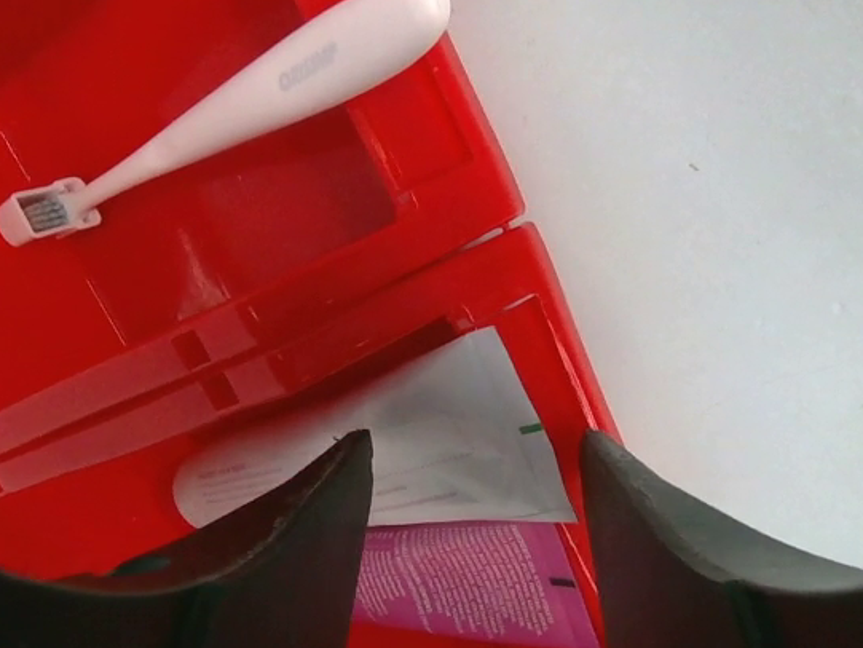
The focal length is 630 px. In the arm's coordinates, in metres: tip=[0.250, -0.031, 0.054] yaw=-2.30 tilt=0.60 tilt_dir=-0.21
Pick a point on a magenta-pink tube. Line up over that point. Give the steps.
Magenta-pink tube: pixel (463, 581)
Where the gripper would land: (474, 428)
Offset right in the picture: about -0.002 m
Offset up in the picture: about -0.042 m
Picture right, in the arm's axes = (cos(yaw), sin(yaw)) = (cos(-2.30), sin(-2.30)) = (-0.666, -0.746)
Picture up, in the arm's axes = (-sin(yaw), cos(yaw)) = (0.746, -0.666)
Move = offset right * picture right + offset up * picture up = -0.002 * (-0.666, -0.746) + (-0.042) * (0.746, -0.666) = (-0.030, 0.029) m
Goal = tip + move = (0.250, -0.031) + (-0.030, 0.029) = (0.220, -0.002) m
Distance to move = sqrt((-0.030)^2 + 0.029^2) = 0.042 m
Lined up already (within 0.02 m)? 0.042 >= 0.02, so no
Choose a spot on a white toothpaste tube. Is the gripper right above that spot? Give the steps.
White toothpaste tube: pixel (421, 446)
Where the gripper would land: (474, 428)
Offset right in the picture: about -0.010 m
Offset up in the picture: about -0.001 m
Picture right, in the arm's axes = (cos(yaw), sin(yaw)) = (cos(-2.30), sin(-2.30)) = (-0.666, -0.746)
Picture up, in the arm's axes = (-sin(yaw), cos(yaw)) = (0.746, -0.666)
Move = offset right * picture right + offset up * picture up = -0.010 * (-0.666, -0.746) + (-0.001) * (0.746, -0.666) = (0.006, 0.008) m
Goal = tip + move = (0.250, -0.031) + (0.006, 0.008) = (0.256, -0.023) m
Distance to move = sqrt(0.006^2 + 0.008^2) = 0.010 m
Lined up (within 0.02 m)? 0.010 < 0.02, so yes
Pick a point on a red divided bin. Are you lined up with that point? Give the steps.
Red divided bin: pixel (482, 205)
Where the gripper would land: (474, 428)
Offset right in the picture: about 0.004 m
Offset up in the picture: about 0.054 m
Picture right, in the arm's axes = (cos(yaw), sin(yaw)) = (cos(-2.30), sin(-2.30)) = (-0.666, -0.746)
Picture up, in the arm's axes = (-sin(yaw), cos(yaw)) = (0.746, -0.666)
Move = offset right * picture right + offset up * picture up = 0.004 * (-0.666, -0.746) + 0.054 * (0.746, -0.666) = (0.038, -0.039) m
Goal = tip + move = (0.250, -0.031) + (0.038, -0.039) = (0.288, -0.070) m
Distance to move = sqrt(0.038^2 + (-0.039)^2) = 0.054 m
Lined up (within 0.02 m)? 0.054 >= 0.02, so no
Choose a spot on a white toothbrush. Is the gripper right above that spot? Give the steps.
White toothbrush: pixel (270, 82)
Where the gripper would land: (474, 428)
Offset right in the picture: about -0.040 m
Offset up in the picture: about 0.078 m
Picture right, in the arm's axes = (cos(yaw), sin(yaw)) = (cos(-2.30), sin(-2.30)) = (-0.666, -0.746)
Picture up, in the arm's axes = (-sin(yaw), cos(yaw)) = (0.746, -0.666)
Move = offset right * picture right + offset up * picture up = -0.040 * (-0.666, -0.746) + 0.078 * (0.746, -0.666) = (0.085, -0.022) m
Goal = tip + move = (0.250, -0.031) + (0.085, -0.022) = (0.335, -0.053) m
Distance to move = sqrt(0.085^2 + (-0.022)^2) = 0.088 m
Lined up (within 0.02 m)? 0.088 >= 0.02, so no
